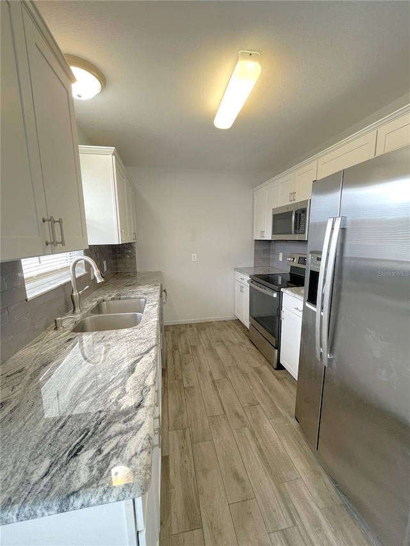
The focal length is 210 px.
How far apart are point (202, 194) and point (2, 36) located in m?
2.87

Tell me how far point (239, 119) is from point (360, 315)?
6.19 ft

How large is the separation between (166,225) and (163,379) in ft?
7.22

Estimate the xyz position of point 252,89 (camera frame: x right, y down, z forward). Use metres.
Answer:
(0.35, -1.34, 1.54)

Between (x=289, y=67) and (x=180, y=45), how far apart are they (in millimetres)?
692

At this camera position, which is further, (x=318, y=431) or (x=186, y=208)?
(x=186, y=208)

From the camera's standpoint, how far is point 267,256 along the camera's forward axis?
3723 mm

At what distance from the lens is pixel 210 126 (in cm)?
204

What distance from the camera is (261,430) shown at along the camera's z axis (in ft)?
5.37

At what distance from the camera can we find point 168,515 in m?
1.15

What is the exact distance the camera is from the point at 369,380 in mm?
1016

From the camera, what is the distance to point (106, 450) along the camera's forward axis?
0.55m

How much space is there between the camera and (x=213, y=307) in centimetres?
371

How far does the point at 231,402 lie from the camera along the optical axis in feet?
6.30

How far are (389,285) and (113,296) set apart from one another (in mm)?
1973

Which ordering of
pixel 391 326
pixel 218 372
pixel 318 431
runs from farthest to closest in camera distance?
pixel 218 372 → pixel 318 431 → pixel 391 326

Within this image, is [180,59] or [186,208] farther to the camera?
[186,208]

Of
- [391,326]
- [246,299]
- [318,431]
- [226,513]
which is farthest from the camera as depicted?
[246,299]

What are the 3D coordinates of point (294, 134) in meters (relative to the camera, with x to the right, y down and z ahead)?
(0.95, -1.47, 2.24)

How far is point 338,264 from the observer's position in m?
1.16

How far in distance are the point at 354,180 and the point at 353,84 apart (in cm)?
102

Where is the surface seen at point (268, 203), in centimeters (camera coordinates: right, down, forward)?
(92, -100, 304)
